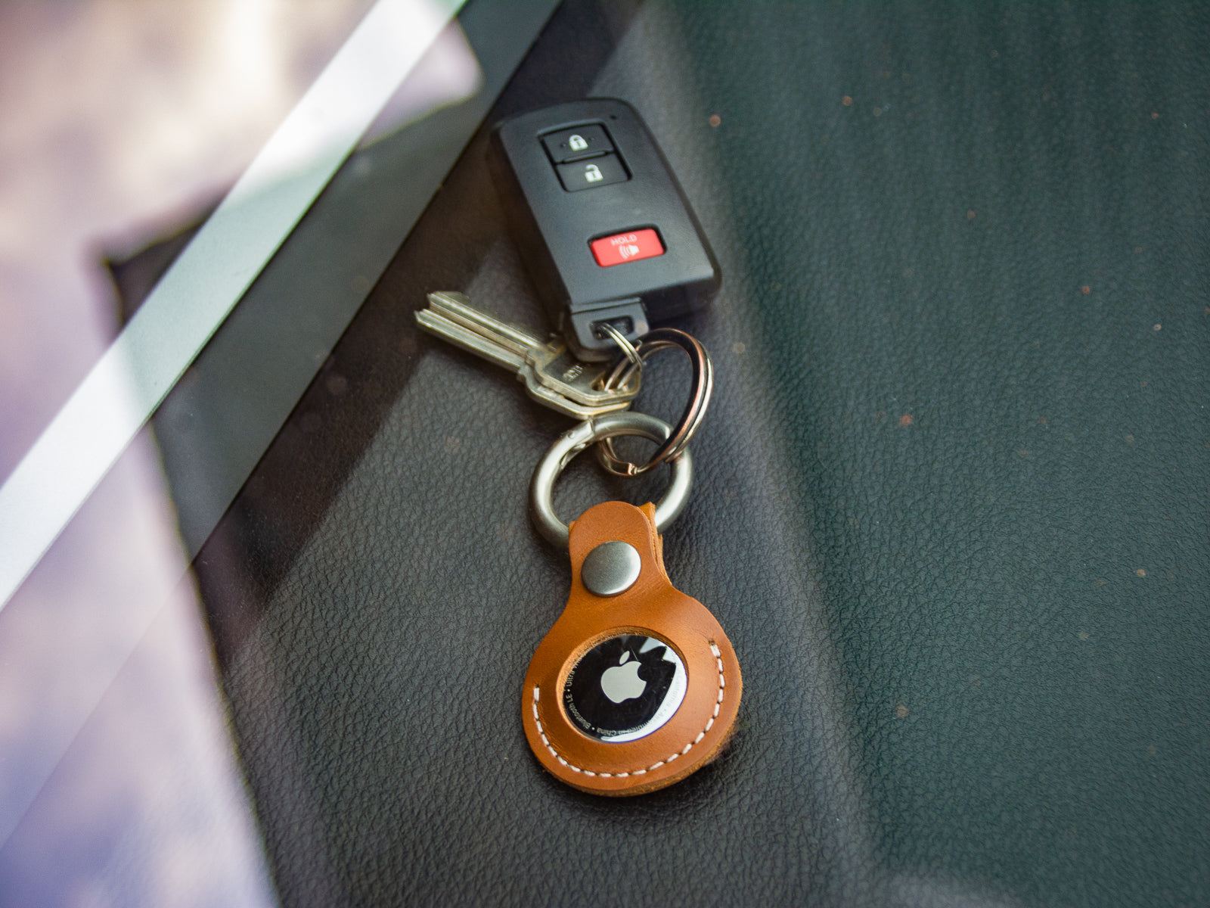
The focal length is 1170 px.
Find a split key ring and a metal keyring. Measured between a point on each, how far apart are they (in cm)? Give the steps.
Split key ring: at (690, 408), depth ≈ 23.2 cm
Metal keyring: at (582, 442), depth ≈ 24.2 cm
Difference in the image plane ≈ 2.2 cm
Depth difference = 24.2 - 23.2 = 1.0 cm
Straight-line distance = sqrt(difference in the image plane^2 + depth difference^2) = sqrt(2.2^2 + 1.0^2) = 2.4 cm
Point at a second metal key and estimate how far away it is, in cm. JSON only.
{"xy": [528, 357], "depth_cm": 25.3}
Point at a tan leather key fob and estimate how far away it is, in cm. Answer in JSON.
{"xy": [628, 666], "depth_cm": 21.6}
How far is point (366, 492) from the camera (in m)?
0.245
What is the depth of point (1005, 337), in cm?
25.8
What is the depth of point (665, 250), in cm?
25.8
